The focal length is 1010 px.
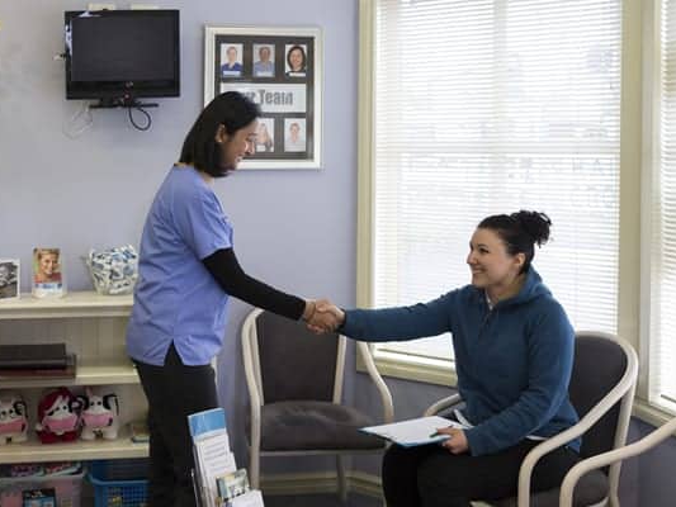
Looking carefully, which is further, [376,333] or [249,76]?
[249,76]

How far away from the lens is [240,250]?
4.03 m

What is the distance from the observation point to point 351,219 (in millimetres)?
4050

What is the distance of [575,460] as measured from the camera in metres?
2.85

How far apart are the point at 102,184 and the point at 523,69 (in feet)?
5.44

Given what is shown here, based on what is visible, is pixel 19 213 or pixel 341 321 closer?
pixel 341 321

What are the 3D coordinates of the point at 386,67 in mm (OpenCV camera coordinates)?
(188, -724, 3931)

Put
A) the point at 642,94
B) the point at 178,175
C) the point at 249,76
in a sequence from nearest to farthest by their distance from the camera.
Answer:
the point at 178,175 → the point at 642,94 → the point at 249,76

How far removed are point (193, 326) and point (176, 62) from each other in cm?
136

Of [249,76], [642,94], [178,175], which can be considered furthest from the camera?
[249,76]

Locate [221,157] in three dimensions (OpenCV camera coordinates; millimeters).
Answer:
(-327, -268, 2831)

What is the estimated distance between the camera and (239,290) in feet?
9.32

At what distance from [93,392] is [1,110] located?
1.13 m

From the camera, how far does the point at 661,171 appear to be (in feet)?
10.8

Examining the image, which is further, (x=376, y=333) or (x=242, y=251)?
(x=242, y=251)

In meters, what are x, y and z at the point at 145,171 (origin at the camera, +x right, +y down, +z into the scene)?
(-0.75, -0.32, 3.95)

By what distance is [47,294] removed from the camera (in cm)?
372

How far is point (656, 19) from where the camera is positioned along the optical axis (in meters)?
3.24

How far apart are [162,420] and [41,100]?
1644 millimetres

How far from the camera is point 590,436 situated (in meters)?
3.08

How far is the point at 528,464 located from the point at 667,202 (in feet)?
3.58

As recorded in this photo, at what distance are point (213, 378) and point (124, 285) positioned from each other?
103cm

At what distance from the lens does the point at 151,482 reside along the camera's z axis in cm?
298
